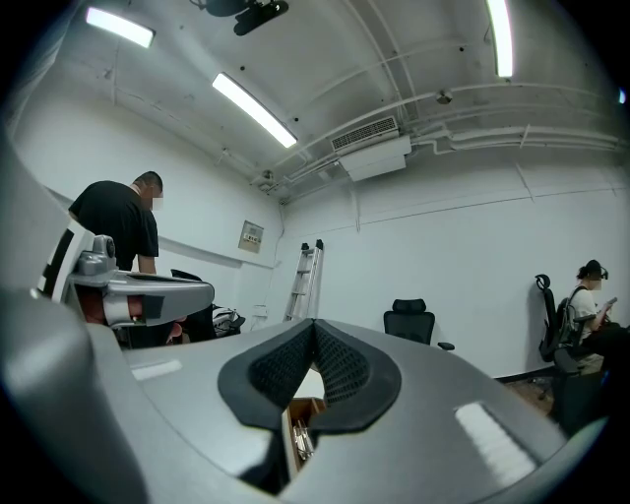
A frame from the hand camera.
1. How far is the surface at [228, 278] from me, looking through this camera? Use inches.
Somewhere near 350.7 inches.
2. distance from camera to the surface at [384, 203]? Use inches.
Somewhere near 309.3 inches.
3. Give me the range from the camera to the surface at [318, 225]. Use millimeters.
About 10348 millimeters from the camera.
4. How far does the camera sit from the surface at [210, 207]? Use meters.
Somewhere near 8.055 meters.
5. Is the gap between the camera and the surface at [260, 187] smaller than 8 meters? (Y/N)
N
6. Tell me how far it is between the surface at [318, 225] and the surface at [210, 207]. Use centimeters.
Roughly 719.4 centimeters in a straight line.
